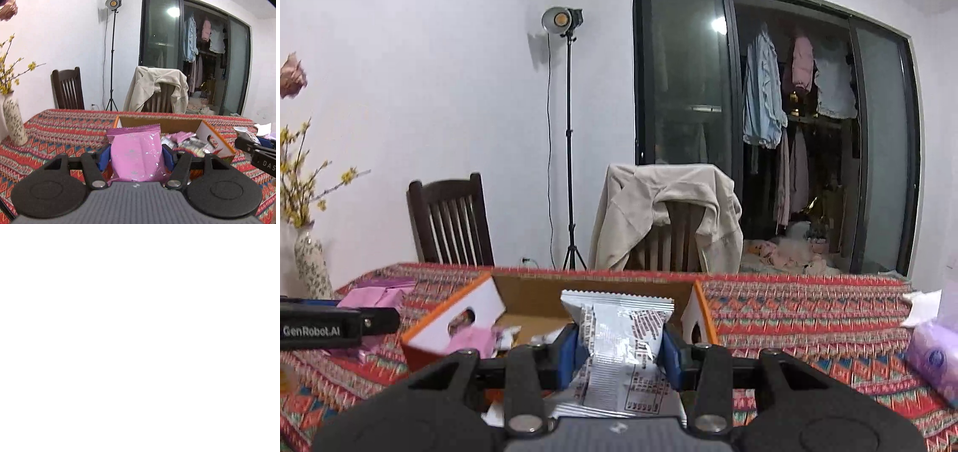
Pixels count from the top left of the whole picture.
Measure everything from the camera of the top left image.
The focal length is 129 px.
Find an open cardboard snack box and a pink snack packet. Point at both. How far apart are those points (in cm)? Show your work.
Open cardboard snack box: at (215, 137), depth: about 35.8 cm
Pink snack packet: at (136, 153), depth: about 12.9 cm
Difference in the image plane: about 25.8 cm
Depth difference = 35.8 - 12.9 = 22.9 cm
Distance = sqrt(difference in the image plane^2 + depth difference^2) = sqrt(25.8^2 + 22.9^2) = 34.5 cm
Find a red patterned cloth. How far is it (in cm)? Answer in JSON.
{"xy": [60, 130], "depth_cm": 44.7}
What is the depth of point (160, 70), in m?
1.132
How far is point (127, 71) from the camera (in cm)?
176.5
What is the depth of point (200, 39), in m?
2.183
